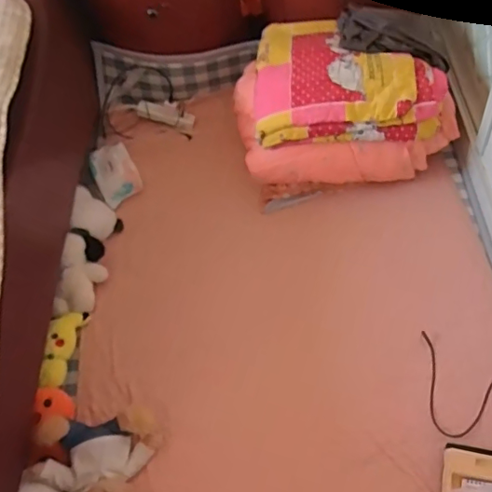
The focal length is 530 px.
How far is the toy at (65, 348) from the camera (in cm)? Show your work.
Edge pixels: (72, 312), (43, 387)
Real span ≈ 20.8 cm
Span in pixels = sqrt((72 - 43)^2 + (387 - 312)^2) = 80 px
Depth = focal length * real span / span in pixels = 530 * 20.8 / 80 = 137.8 cm
